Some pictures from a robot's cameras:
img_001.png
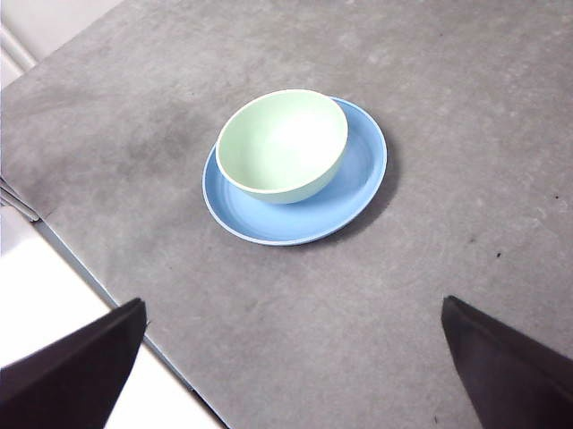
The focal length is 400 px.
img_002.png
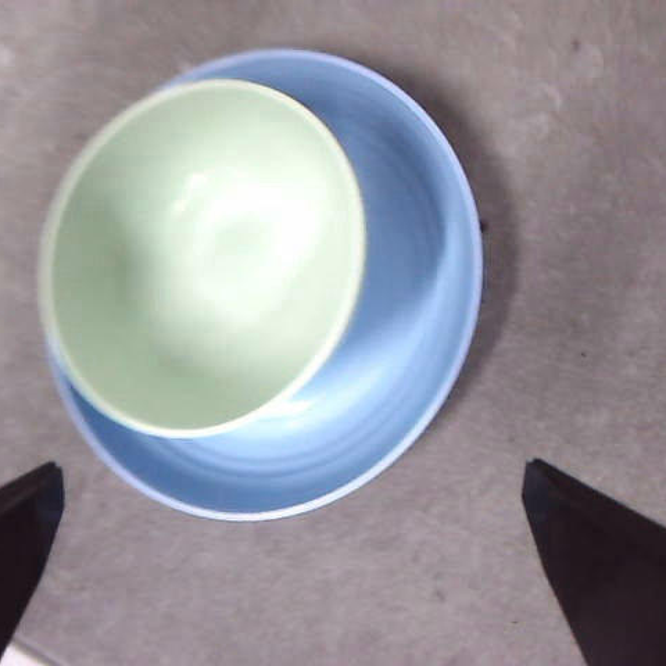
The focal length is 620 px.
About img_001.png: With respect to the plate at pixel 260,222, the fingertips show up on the right side of the frame.
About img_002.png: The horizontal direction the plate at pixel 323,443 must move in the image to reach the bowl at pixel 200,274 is left.
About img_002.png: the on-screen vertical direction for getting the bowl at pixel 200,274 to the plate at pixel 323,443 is down
